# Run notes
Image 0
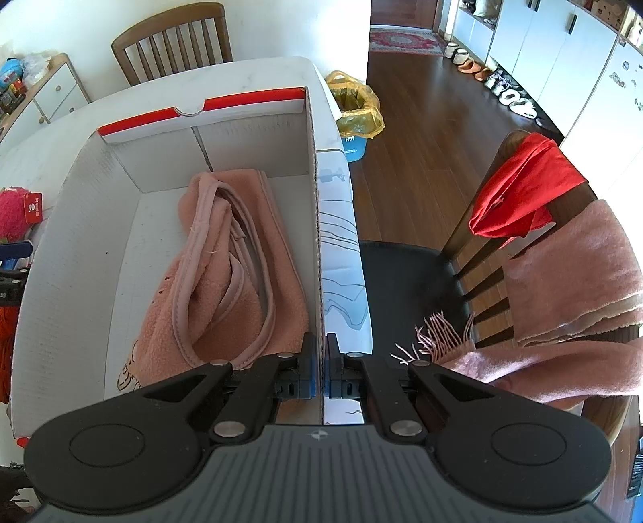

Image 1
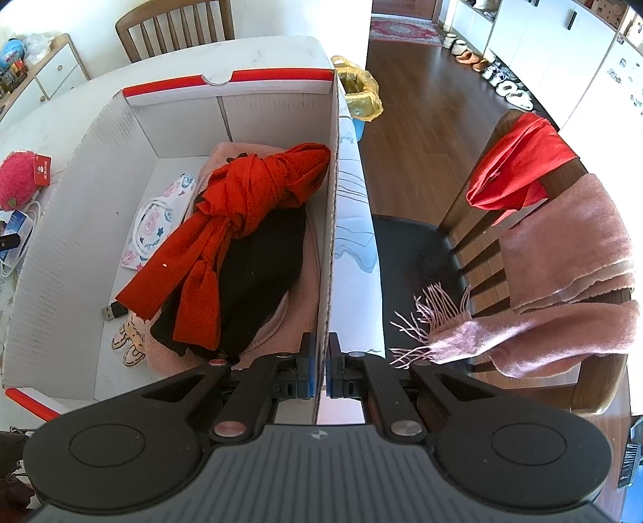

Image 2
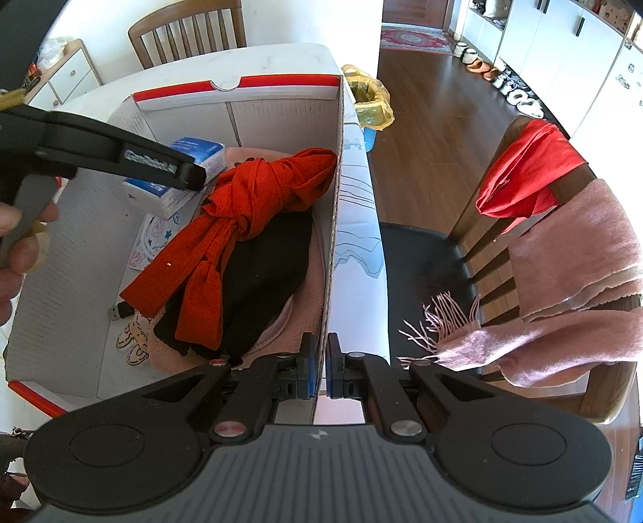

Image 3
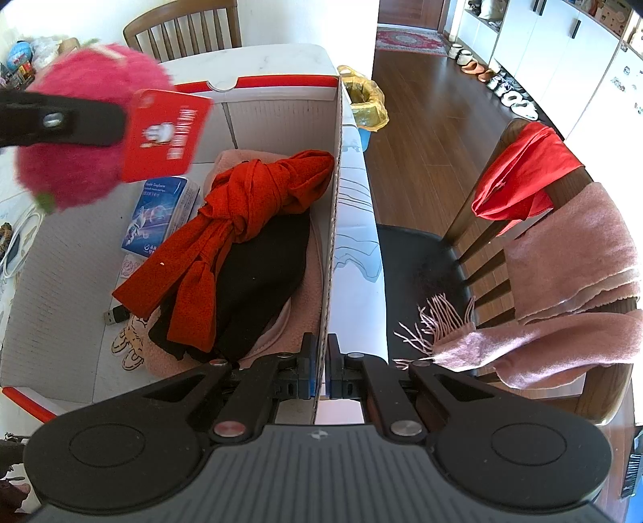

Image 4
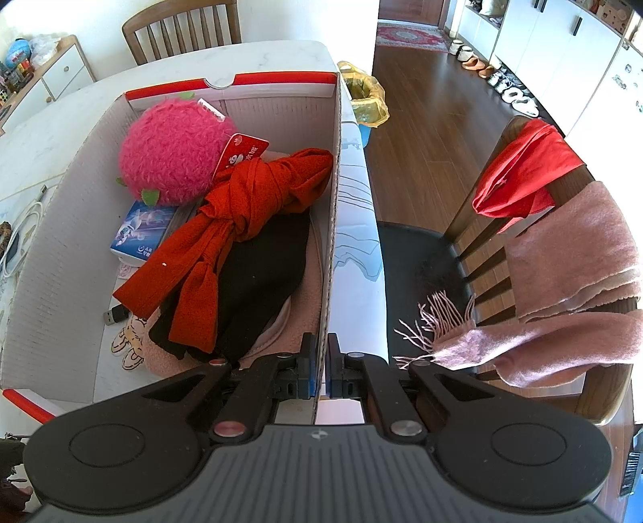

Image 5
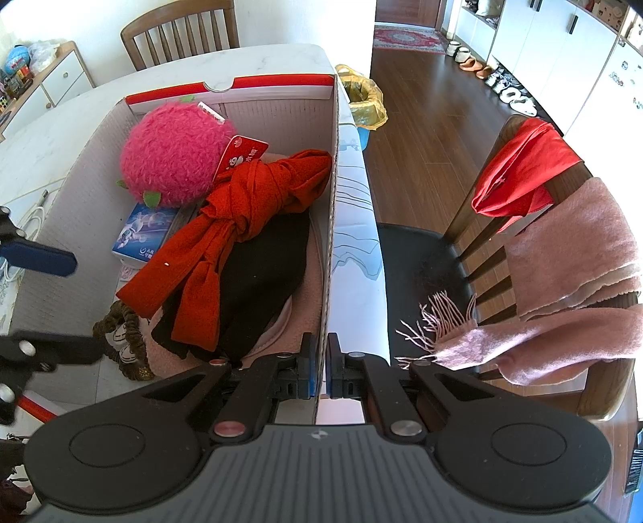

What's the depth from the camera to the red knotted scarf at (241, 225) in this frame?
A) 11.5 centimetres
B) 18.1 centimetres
B
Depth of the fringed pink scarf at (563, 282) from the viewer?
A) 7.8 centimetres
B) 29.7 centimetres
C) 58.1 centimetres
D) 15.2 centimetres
B
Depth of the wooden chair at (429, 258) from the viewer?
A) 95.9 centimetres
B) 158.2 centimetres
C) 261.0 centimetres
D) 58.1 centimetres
D
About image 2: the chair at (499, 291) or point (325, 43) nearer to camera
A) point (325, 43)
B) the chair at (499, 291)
B
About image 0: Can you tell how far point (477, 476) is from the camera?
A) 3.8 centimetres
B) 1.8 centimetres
A
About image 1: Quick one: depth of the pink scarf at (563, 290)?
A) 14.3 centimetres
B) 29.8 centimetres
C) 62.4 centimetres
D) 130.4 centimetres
B
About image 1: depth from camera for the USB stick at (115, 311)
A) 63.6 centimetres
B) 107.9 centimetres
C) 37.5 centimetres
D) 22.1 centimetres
D
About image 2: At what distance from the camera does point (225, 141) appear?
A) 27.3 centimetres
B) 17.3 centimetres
A
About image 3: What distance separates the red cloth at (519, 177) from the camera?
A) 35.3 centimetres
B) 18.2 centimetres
A
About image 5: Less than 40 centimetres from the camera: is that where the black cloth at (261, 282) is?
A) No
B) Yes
B
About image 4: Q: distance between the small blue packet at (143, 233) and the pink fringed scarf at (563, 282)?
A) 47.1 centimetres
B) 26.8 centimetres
A
